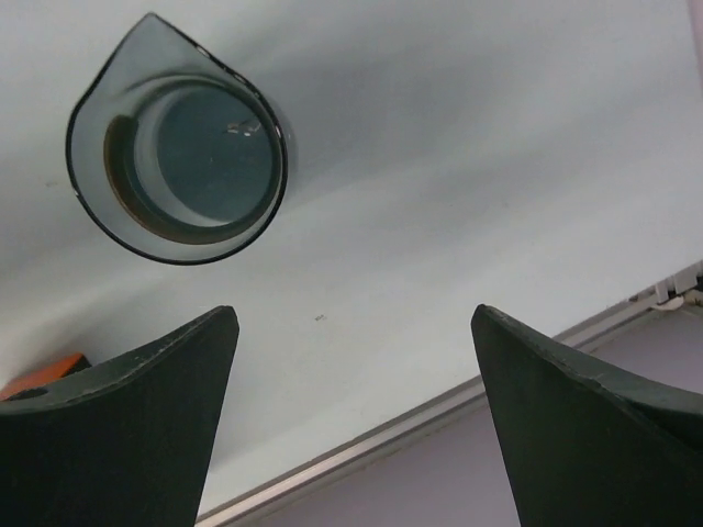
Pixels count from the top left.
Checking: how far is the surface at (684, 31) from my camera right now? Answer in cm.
29.5 cm

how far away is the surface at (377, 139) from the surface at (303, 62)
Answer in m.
0.065 m

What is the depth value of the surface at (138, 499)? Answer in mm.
84 mm

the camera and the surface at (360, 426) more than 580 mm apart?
no

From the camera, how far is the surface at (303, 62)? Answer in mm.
258 mm

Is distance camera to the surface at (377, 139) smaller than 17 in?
yes

